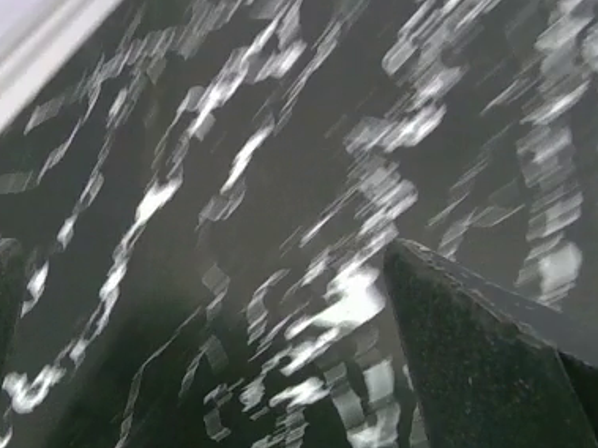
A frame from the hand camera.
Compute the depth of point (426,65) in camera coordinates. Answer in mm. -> 478
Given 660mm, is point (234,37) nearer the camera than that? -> Yes.
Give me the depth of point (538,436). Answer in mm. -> 92
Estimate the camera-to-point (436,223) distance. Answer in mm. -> 388
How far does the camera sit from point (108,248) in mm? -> 333
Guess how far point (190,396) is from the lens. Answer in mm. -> 296
